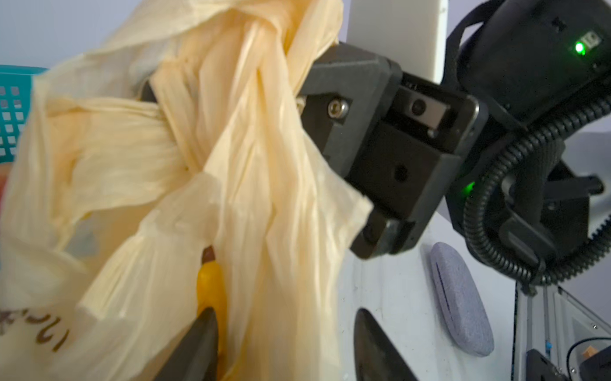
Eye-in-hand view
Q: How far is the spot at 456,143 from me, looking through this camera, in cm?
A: Approximately 10.7 cm.
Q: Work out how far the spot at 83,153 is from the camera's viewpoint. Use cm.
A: Approximately 7.4 cm.
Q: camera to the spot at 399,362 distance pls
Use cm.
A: Approximately 7.6 cm.
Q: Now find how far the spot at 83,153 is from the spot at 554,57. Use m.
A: Approximately 0.184 m.
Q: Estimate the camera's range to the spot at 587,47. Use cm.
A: Approximately 12.7 cm.
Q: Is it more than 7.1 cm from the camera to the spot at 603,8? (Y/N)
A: Y.
